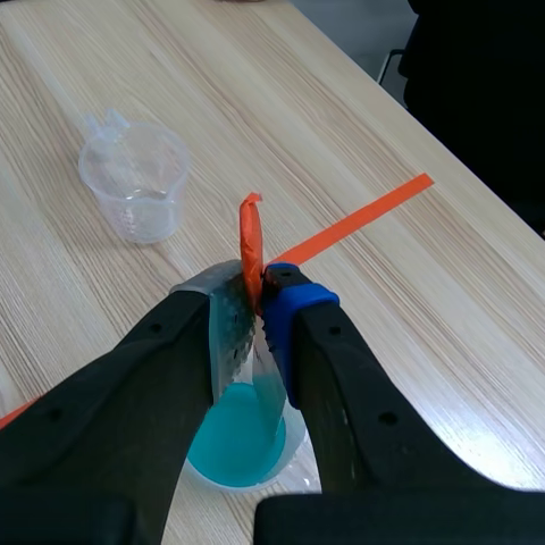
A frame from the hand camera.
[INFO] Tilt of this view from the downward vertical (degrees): 29°
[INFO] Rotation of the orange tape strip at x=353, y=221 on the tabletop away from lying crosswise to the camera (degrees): 36°
